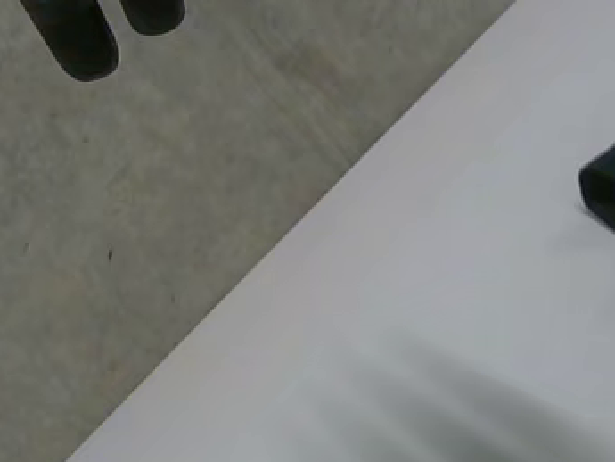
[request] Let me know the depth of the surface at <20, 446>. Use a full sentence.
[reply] The camera sees the surface at <20, 446> at a depth of 59.8 cm.
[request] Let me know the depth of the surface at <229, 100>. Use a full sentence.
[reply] The camera sees the surface at <229, 100> at a depth of 62.1 cm.
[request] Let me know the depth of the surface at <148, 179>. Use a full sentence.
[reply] The camera sees the surface at <148, 179> at a depth of 60.6 cm.
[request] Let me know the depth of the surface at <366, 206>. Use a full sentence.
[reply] The camera sees the surface at <366, 206> at a depth of 57.8 cm.
